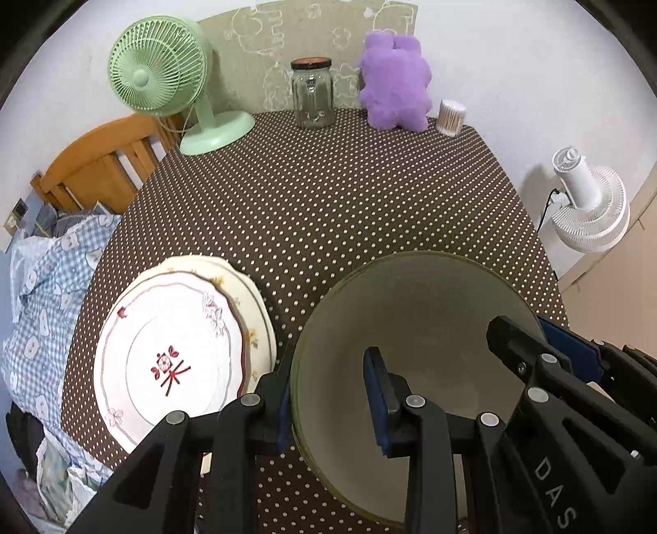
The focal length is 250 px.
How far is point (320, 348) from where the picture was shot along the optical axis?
10.1 cm

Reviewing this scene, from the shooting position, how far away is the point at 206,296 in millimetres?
196

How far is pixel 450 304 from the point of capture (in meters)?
0.124

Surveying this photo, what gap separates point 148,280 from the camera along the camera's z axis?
0.203 meters

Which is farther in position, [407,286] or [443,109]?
[443,109]

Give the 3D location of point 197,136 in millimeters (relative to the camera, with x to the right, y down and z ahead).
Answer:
(-276, -309, 402)

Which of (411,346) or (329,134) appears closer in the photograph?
(411,346)

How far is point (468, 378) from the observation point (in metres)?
0.126

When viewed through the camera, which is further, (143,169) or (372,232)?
(143,169)

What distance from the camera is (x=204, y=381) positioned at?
180 millimetres

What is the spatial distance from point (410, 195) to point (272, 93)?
0.412m

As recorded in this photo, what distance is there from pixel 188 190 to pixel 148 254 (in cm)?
12.8

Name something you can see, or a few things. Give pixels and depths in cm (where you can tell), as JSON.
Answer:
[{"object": "green fan", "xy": [164, 78]}, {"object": "large grey-green bowl", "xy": [415, 329], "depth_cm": 13.0}, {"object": "wooden chair", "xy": [95, 160]}, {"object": "white fan", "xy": [587, 206]}, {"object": "brown dotted tablecloth", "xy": [329, 206], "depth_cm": 30.7}, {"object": "purple plush toy", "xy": [394, 82], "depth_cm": 32.9}]

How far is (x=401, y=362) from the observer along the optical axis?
0.444 ft

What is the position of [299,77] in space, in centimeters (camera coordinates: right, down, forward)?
(-5.4, -35.1, 31.5)

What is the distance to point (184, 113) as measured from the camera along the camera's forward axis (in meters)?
0.439

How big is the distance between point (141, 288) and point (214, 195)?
0.187m

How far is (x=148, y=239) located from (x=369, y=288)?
13.55 inches
